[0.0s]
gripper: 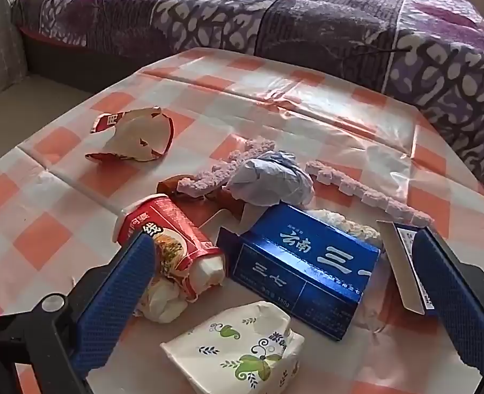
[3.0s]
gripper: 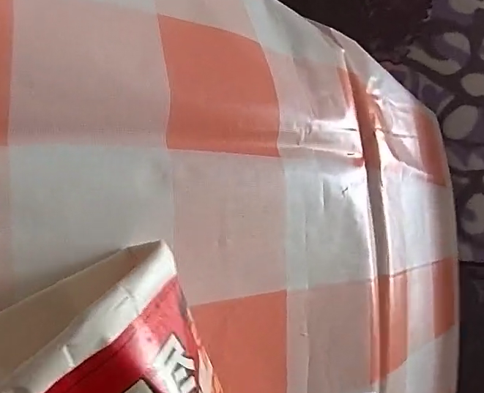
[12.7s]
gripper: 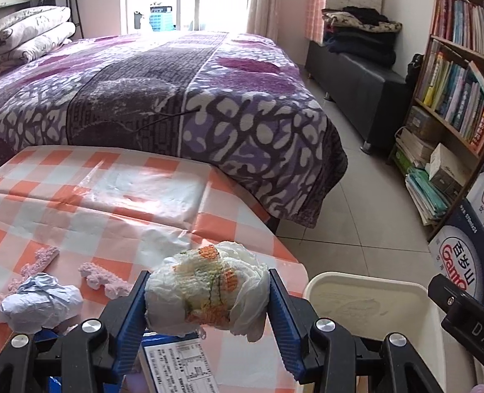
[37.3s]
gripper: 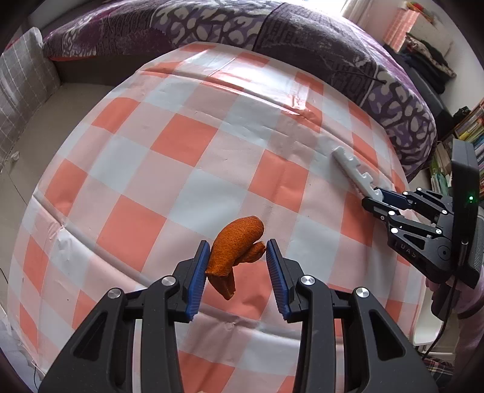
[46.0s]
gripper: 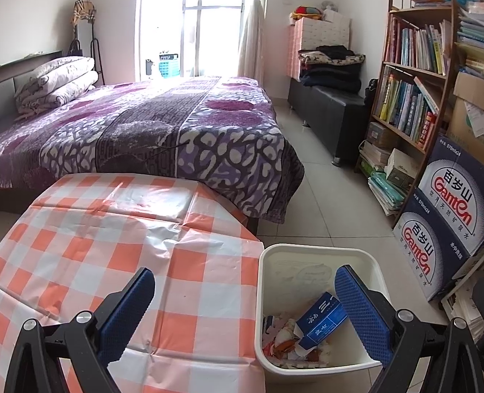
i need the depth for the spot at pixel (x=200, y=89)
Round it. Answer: 109 centimeters
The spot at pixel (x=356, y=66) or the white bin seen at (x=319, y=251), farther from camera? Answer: The spot at pixel (x=356, y=66)
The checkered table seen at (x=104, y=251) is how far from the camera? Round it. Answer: 34 centimeters
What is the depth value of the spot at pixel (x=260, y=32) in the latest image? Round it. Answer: 187 centimeters
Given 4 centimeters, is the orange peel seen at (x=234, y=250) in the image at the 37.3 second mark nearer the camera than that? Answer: No
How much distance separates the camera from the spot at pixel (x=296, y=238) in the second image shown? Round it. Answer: 21 centimeters
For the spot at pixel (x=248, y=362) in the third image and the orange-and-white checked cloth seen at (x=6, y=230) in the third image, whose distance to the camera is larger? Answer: The orange-and-white checked cloth seen at (x=6, y=230) in the third image
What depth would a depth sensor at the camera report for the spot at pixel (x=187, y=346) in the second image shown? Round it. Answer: 11 centimeters
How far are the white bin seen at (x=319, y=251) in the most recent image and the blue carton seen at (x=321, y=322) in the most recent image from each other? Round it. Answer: 16 centimeters
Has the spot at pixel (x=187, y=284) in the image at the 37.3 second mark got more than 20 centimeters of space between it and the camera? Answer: No
